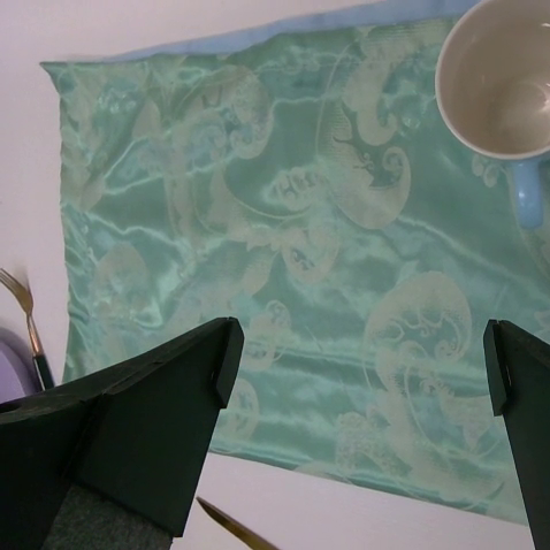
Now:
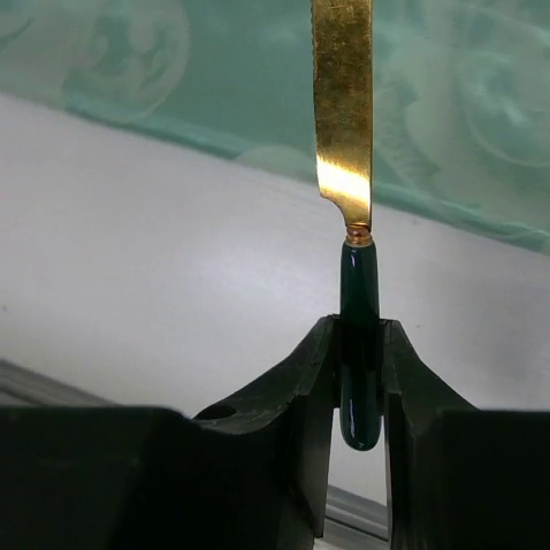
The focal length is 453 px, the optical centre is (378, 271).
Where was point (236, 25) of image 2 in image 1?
[281, 392]
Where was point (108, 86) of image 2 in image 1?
[219, 431]
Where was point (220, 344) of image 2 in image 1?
out of view
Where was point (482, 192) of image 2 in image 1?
[440, 479]
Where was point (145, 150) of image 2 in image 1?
[243, 463]
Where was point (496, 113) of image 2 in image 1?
[436, 429]
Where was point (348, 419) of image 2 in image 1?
moved
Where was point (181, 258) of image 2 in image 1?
[272, 528]
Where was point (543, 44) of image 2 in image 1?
[451, 388]
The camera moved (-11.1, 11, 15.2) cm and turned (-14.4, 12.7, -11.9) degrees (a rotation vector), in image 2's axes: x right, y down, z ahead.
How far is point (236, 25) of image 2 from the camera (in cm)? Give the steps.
In image 1: (281, 392)
Lens distortion: small
Without the rotation = (281, 392) rotated by (14.4, -12.7, 11.9) degrees = (161, 246)
Disparity in y = 246 − 25 = 221 px
Pixels from centre = 246 − 271 = -25 px
Depth = (focal length × move down − pixels from centre × move ahead) / disparity = (453 × 11 − (-25) × 15.2) / 221 = (4983 − (-380)) / 221 = 5363 / 221 = 24.3 cm
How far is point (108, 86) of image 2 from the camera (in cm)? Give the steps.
In image 1: (219, 431)
Lens distortion: small
Without the rotation = (219, 431) rotated by (14.4, -12.7, 11.9) degrees = (85, 274)
Disparity in y = 274 − 86 = 188 px
Pixels from centre = 274 − 271 = 3 px
Depth = (focal length × move down − pixels from centre × move ahead) / disparity = (453 × 11 − 3 × 15.2) / 188 = (4983 − 45.6) / 188 = 4937.4 / 188 = 26.3 cm
